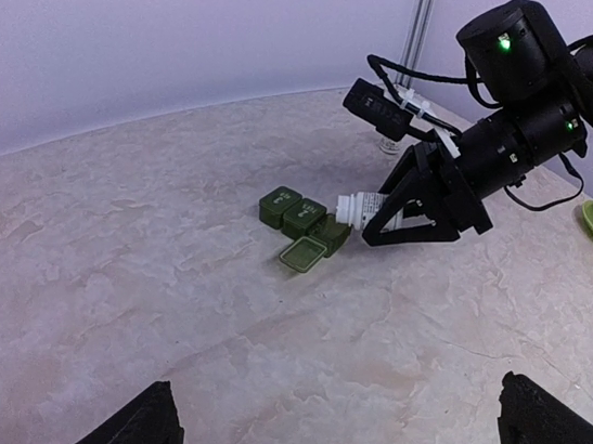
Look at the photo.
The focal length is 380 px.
the bottle located at (358, 208) side-to-side offset from the jaws: 0.021 meters to the right
forward gap from the jaw tips along the gripper's axis to the bottle located at (358, 208): 0.235 meters
